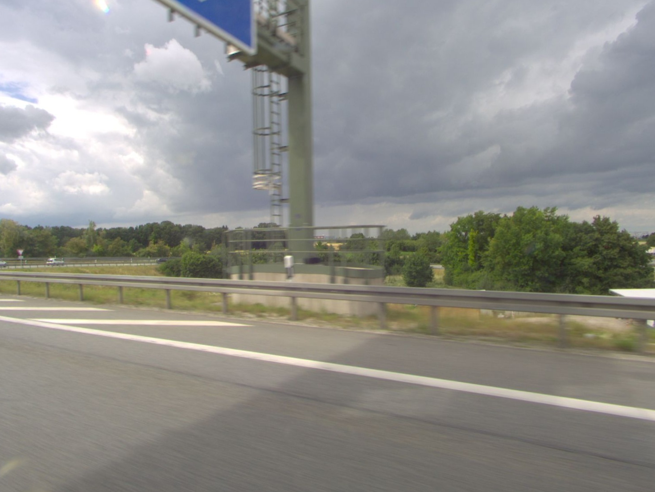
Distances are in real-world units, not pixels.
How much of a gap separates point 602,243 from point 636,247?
23.0ft

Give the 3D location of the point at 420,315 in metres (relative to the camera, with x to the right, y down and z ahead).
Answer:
(2.40, 1.74, 11.66)

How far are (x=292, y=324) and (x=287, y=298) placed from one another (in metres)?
2.80

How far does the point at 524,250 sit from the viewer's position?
3076 inches

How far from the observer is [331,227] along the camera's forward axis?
36.0 ft

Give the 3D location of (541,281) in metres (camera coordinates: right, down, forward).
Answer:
(37.34, 5.88, 80.48)

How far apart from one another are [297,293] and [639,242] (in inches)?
3551

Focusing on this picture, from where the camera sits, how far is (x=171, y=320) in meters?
9.09

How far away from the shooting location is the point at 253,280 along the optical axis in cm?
992

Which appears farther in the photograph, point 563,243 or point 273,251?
point 563,243

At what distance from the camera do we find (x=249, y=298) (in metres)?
12.1

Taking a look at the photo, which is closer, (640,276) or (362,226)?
(362,226)

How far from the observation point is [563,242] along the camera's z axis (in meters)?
77.1

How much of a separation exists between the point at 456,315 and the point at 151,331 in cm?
724

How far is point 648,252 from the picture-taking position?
80.1 metres

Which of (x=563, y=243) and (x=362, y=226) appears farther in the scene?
(x=563, y=243)

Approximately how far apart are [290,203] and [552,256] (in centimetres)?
7635

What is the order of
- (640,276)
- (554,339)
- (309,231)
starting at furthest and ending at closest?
(640,276) > (309,231) > (554,339)

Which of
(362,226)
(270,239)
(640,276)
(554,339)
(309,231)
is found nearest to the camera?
(554,339)

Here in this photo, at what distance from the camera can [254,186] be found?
40.8ft

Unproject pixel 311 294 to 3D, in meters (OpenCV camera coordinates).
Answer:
(-0.36, 0.99, 9.20)

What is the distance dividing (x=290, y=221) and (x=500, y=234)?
76131mm

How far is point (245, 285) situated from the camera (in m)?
10.0
